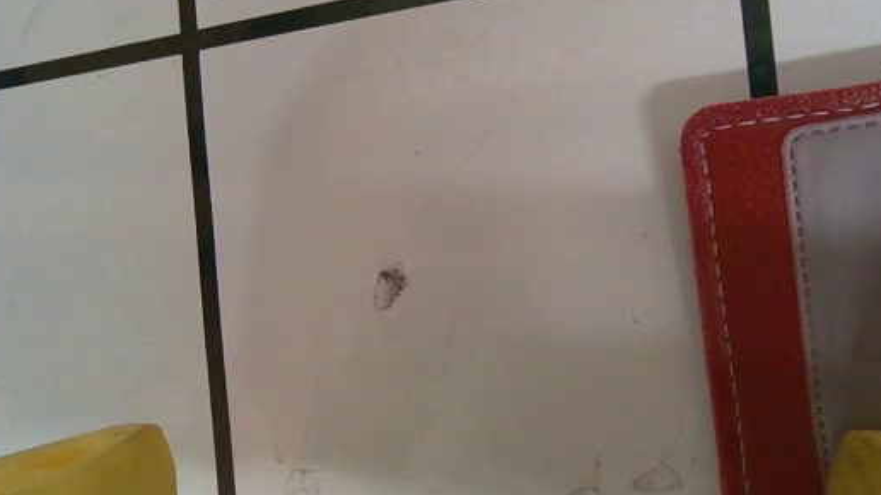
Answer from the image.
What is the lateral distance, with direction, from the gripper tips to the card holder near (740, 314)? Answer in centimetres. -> About 3.3 cm to the right, I think.
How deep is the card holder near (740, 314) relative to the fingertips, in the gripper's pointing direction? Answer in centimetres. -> The card holder near (740, 314): 1.0 cm.
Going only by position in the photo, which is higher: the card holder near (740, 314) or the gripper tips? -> The card holder near (740, 314) is higher in the photo.
